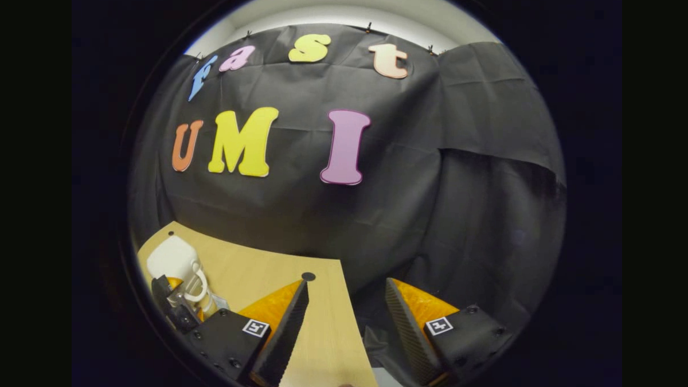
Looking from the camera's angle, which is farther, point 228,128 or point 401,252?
point 401,252

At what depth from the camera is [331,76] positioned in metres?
0.652

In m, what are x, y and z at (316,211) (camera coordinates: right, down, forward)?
(-0.106, 0.079, 0.729)

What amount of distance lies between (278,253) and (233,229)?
0.233m

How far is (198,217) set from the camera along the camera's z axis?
2.169 ft

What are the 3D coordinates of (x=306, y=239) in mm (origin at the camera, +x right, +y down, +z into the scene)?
(-155, 211, 745)

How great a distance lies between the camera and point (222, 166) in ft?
2.138

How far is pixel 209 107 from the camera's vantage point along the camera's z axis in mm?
614

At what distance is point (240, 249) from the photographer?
2.229 feet

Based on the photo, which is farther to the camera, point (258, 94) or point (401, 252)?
point (401, 252)

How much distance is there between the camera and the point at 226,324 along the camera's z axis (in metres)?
0.054

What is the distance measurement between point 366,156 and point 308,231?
40.8cm

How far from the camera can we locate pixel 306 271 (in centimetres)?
65.4

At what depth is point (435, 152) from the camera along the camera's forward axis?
30.53 inches

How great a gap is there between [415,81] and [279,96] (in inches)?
23.90

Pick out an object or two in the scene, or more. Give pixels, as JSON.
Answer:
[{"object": "white suitcase", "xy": [172, 258]}]

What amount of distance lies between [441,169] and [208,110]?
1.119m
